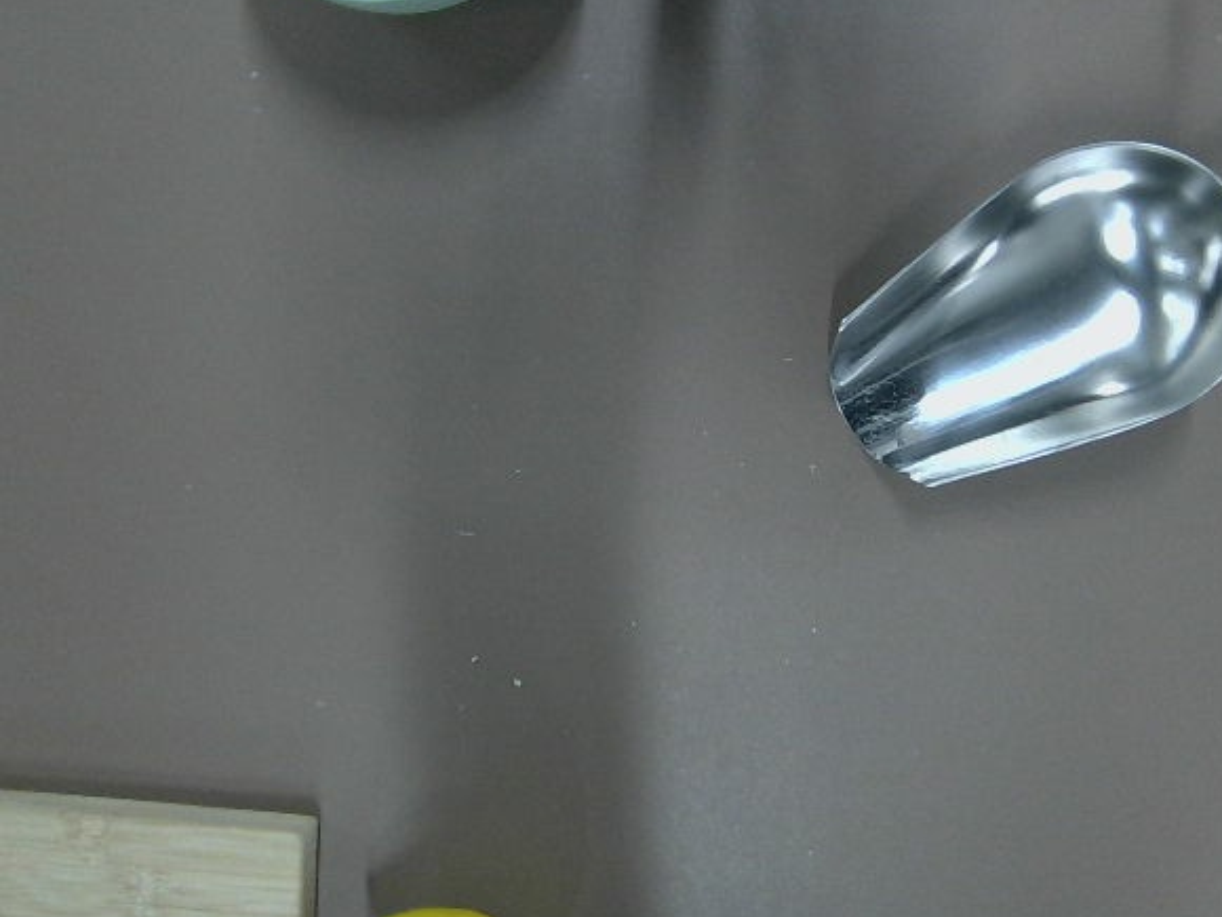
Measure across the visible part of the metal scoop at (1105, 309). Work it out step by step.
True span ~ 9.8 cm
Opposite edges: (1057, 156), (1141, 421)
Span in the image = sqrt((1141 - 1057)**2 + (421 - 156)**2) = 278 px
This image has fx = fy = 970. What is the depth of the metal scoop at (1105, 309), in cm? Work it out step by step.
Depth = focal length * true span / span in the image = 970 * 9.8 / 278 = 34.2 cm
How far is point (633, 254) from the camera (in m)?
0.379
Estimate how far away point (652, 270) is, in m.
0.379
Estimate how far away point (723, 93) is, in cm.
37.7
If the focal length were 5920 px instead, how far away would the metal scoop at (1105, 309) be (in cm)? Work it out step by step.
Depth = focal length * true span / span in the image = 5920 * 9.8 / 278 = 208.7 cm
